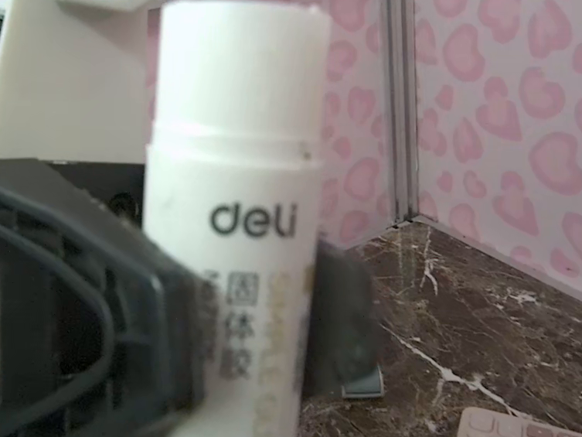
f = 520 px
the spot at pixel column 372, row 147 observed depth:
0.878 m
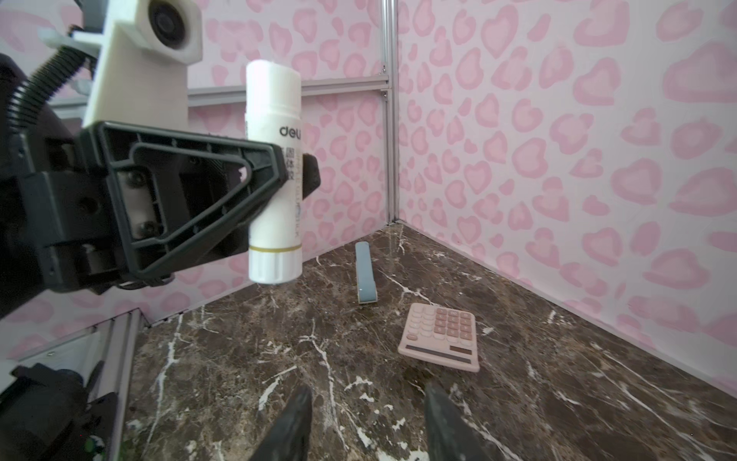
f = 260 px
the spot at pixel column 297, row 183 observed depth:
0.119 m
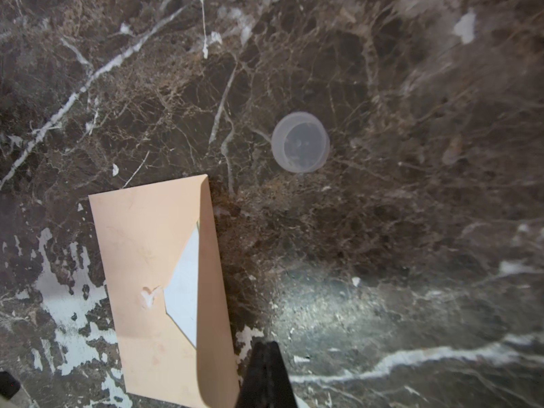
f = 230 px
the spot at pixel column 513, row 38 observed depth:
0.097 m
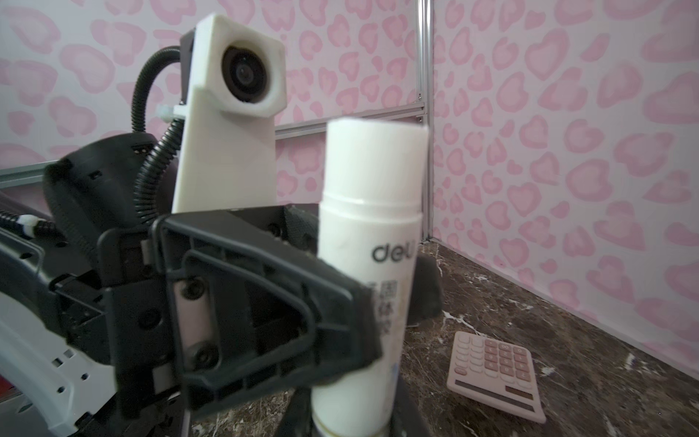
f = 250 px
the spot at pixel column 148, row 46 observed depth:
0.468 m
